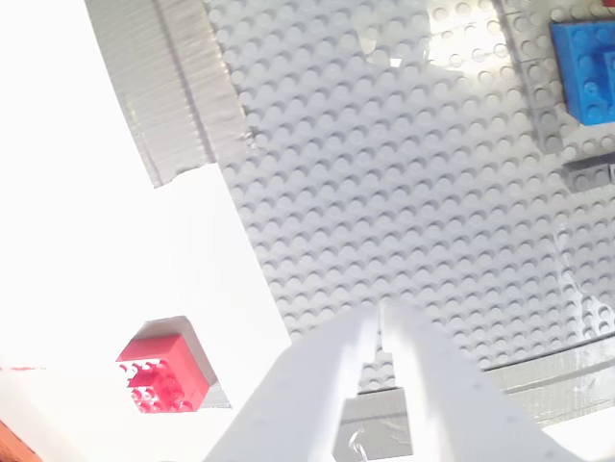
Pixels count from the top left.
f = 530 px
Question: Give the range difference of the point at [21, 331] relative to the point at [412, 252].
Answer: 5.2 centimetres

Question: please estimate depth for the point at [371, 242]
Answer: 19.3 centimetres

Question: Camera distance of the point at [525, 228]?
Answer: 18.3 centimetres

